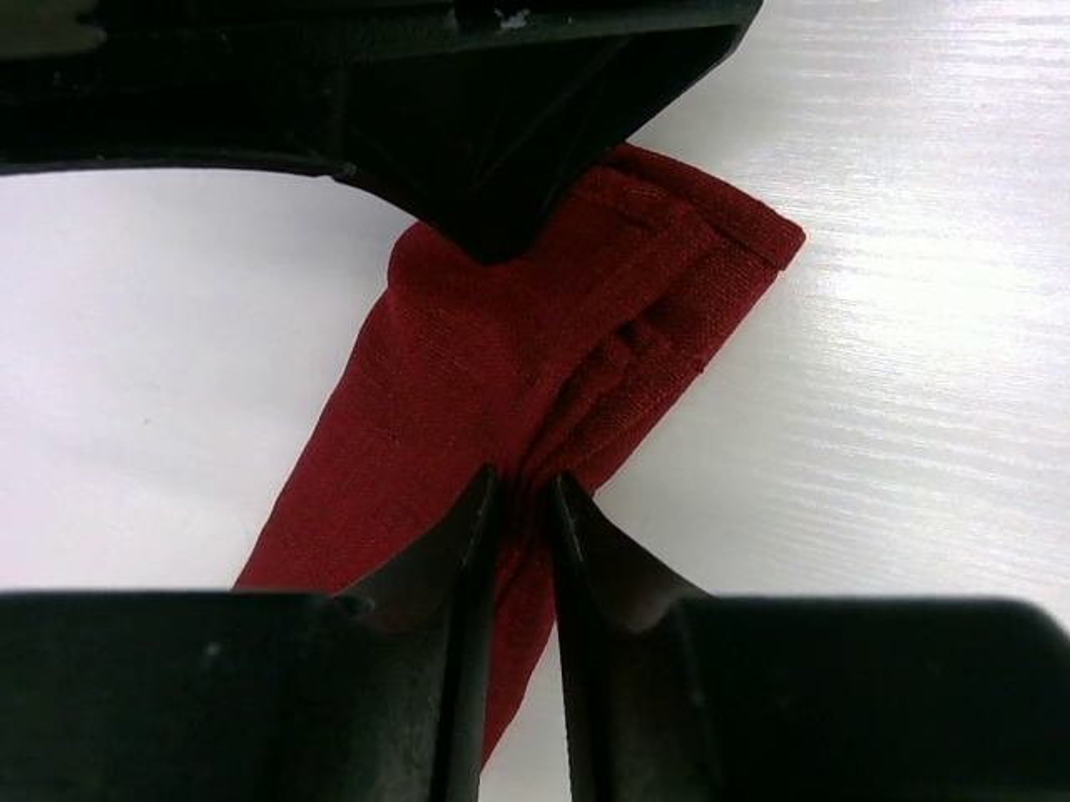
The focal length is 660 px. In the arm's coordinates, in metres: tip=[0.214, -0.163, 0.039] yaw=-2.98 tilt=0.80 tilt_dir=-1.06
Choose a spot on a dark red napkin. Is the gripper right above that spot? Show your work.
Dark red napkin: at (504, 351)
Spot straight below the gripper: (523, 483)
Gap right in the image: about -0.007 m
Gap up in the image: about 0.030 m
Image right, in the arm's axes = (cos(yaw), sin(yaw)) = (cos(-2.98), sin(-2.98)) = (-0.987, -0.161)
Image up, in the arm's axes = (-sin(yaw), cos(yaw)) = (0.161, -0.987)
Move = gap right * image right + gap up * image up = -0.007 * (-0.987, -0.161) + 0.030 * (0.161, -0.987) = (0.012, -0.028) m
Target = tip + move = (0.214, -0.163) + (0.012, -0.028) = (0.226, -0.191) m
Distance to move = sqrt(0.012^2 + (-0.028)^2) = 0.030 m
Lined up (within 0.02 m)? 0.030 >= 0.02, so no
